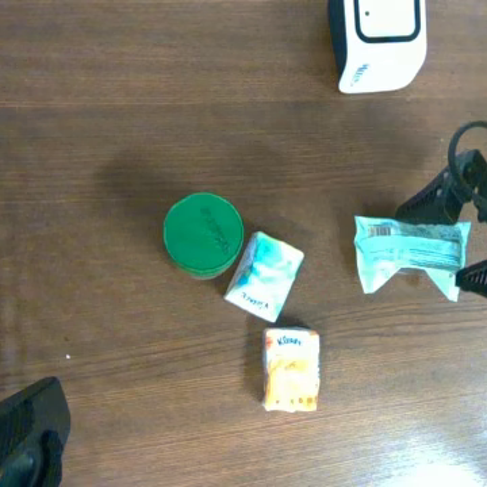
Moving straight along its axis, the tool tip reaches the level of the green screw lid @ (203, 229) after 260 millimeters.
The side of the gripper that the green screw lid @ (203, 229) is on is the left.
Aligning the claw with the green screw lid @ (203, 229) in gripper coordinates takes 70 millimeters left and 76 millimeters down.
